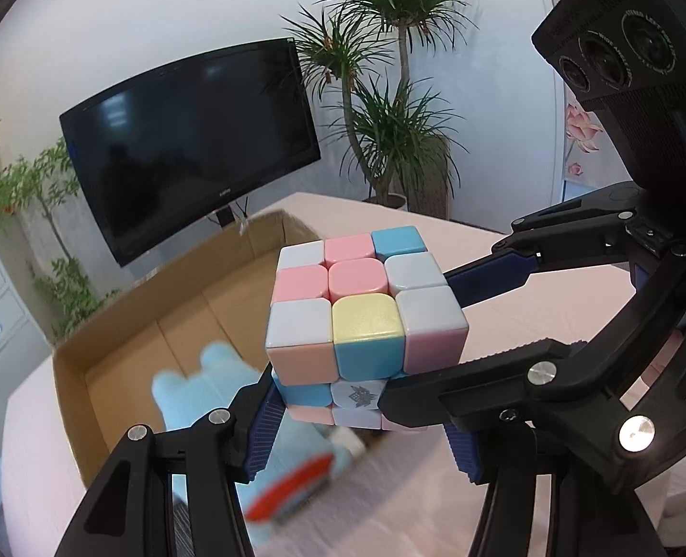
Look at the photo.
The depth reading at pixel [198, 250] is 37.8 cm.
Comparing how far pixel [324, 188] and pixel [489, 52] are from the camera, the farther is pixel [324, 188].
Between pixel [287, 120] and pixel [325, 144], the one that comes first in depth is pixel [287, 120].
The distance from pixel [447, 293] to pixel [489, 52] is 173.2 cm.
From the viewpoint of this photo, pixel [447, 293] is 8.1 cm away.
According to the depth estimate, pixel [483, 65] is 114.6 cm from the camera.
